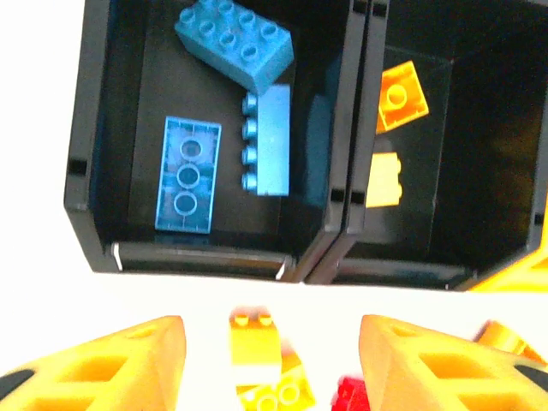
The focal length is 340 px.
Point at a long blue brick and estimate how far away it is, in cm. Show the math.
Pixel: (191, 140)
Endpoints: (182, 230), (194, 119)
Size in the image = √((194 − 182)² + (230 − 119)²) = 112 px
True size ≈ 6.5 cm
Depth = focal length × true size / size in the image = 340 × 6.5 / 112 = 19.7 cm
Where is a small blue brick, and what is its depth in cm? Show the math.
Pixel: (265, 130)
Endpoints: (265, 194), (266, 91)
Size in the image = √((266 − 265)² + (194 − 91)²) = 103 px
True size ≈ 6.0 cm
Depth = focal length × true size / size in the image = 340 × 6.0 / 103 = 19.8 cm
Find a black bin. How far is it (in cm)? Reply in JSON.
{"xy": [467, 218], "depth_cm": 22.8}
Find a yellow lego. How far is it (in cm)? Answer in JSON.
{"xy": [402, 102], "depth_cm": 20.3}
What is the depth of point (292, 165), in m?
0.212
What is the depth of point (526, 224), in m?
0.188
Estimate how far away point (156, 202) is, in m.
0.215
